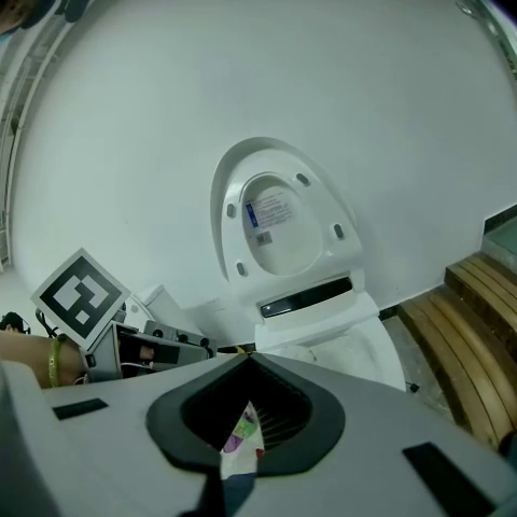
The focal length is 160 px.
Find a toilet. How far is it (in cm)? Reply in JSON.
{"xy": [288, 246], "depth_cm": 51.7}
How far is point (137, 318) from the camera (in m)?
0.538
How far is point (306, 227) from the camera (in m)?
0.487
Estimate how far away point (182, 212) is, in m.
0.635
